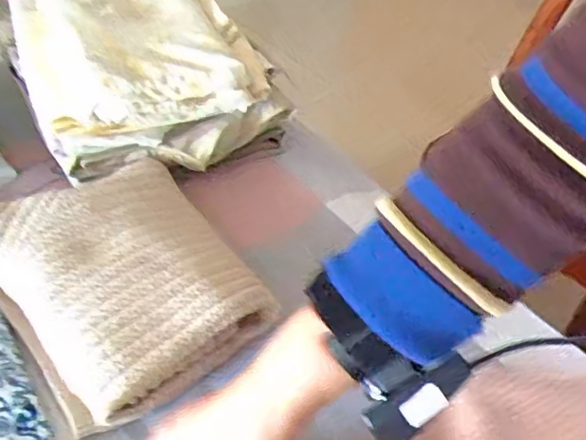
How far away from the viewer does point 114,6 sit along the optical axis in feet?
2.14

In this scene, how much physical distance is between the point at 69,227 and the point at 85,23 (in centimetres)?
22.2

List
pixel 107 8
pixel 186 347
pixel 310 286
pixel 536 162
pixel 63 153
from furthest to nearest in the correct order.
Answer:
pixel 107 8 > pixel 63 153 > pixel 186 347 > pixel 310 286 > pixel 536 162

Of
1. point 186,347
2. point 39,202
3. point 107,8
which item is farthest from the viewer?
point 107,8

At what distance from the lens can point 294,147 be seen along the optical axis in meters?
0.66

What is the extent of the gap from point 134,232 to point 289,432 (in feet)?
0.77

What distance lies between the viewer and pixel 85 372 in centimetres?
41.7

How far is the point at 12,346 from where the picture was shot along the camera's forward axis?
0.47 meters

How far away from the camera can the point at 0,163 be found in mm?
601

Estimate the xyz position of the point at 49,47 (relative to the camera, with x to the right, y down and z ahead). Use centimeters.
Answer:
(-24.4, -17.3, 59.3)

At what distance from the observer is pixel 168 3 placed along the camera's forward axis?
0.66 m

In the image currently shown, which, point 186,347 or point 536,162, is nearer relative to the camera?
point 536,162

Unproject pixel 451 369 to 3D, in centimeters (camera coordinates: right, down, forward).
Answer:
(9.3, 8.7, 34.7)

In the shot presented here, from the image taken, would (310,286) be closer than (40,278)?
Yes

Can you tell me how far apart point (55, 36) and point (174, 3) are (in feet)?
0.45

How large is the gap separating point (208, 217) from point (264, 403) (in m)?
0.25

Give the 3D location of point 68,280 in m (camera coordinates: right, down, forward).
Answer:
(-0.174, 0.047, 0.460)

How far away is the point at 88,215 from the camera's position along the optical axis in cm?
51.0

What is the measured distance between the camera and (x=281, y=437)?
0.34 m

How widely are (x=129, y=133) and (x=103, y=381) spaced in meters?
0.26

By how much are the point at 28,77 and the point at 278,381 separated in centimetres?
44.1

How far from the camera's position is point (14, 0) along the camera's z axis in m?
0.69
